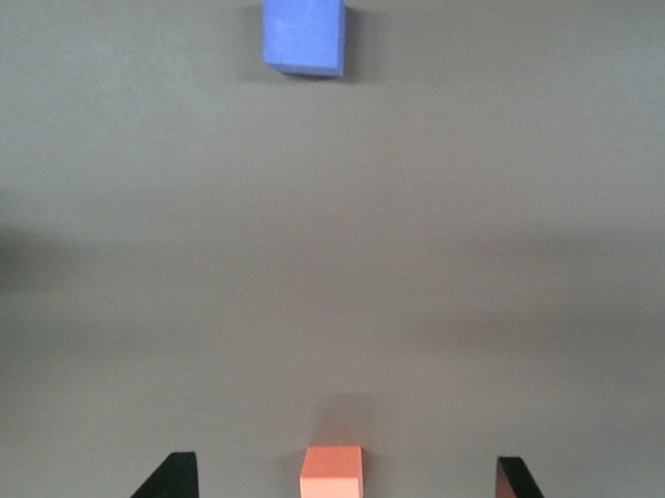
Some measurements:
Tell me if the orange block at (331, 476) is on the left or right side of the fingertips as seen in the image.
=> left
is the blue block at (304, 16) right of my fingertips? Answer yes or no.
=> no
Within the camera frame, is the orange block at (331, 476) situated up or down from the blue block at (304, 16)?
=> down
